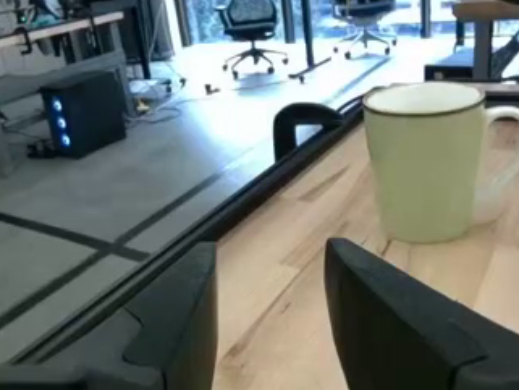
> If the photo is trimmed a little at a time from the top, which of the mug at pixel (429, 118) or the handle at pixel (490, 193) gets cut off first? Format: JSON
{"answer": "the mug"}
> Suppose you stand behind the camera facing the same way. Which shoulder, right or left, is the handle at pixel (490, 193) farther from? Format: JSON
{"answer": "left"}
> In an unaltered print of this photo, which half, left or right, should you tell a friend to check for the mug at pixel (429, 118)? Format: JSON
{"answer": "right"}
